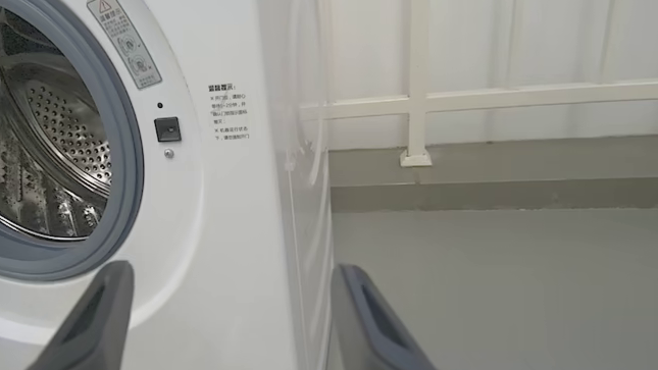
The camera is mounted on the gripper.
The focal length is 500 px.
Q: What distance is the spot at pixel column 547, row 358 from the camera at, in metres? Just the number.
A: 0.795
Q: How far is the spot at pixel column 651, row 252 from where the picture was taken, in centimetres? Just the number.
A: 105.3
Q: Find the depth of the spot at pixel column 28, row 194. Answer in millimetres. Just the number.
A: 677
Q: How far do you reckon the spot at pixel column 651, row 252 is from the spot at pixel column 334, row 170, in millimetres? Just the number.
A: 631
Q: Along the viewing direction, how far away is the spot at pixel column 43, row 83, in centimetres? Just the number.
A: 70.6
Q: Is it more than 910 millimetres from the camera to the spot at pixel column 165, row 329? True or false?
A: false
